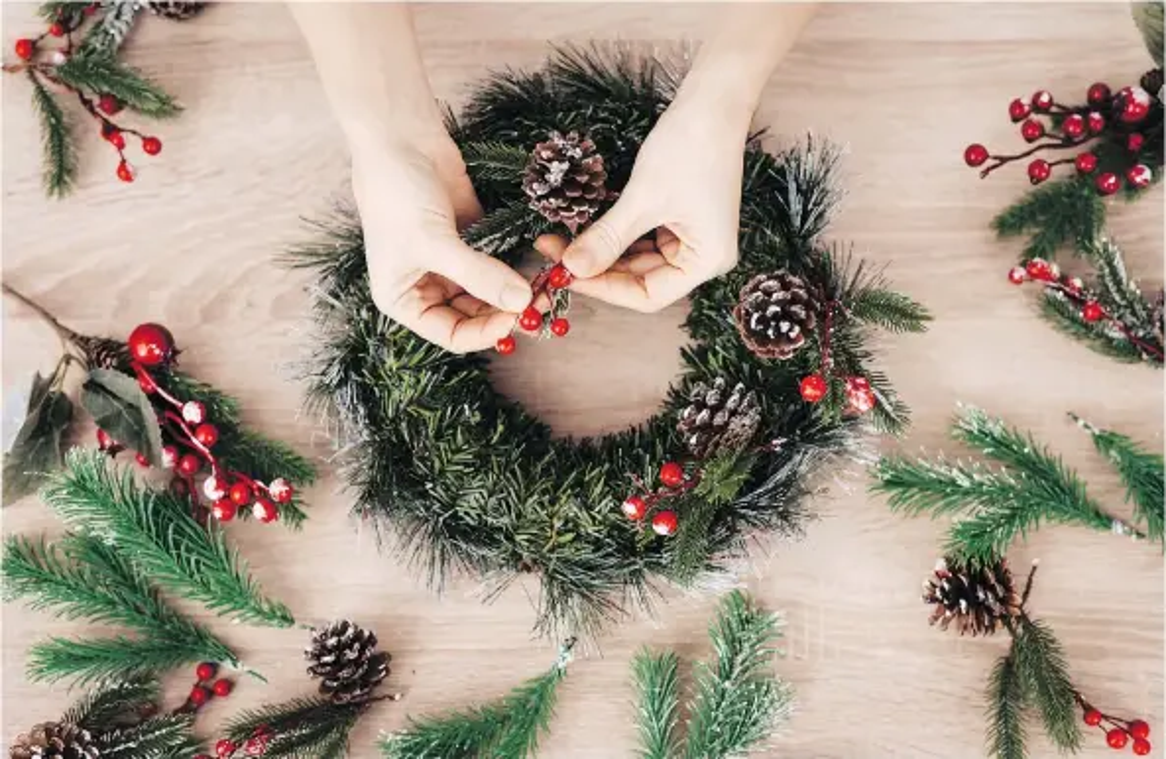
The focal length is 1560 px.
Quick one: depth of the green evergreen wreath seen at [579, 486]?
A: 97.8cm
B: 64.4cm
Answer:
A
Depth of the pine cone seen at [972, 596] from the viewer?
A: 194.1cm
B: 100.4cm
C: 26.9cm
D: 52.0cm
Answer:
B
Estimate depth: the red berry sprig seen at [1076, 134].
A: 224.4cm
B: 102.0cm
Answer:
B
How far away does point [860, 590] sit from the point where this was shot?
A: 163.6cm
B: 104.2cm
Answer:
B
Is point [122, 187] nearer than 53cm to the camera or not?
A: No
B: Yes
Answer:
A
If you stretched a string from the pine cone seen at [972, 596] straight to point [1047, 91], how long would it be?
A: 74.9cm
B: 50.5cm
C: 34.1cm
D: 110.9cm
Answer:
C
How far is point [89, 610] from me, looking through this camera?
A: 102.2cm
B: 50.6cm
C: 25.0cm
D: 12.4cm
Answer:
A
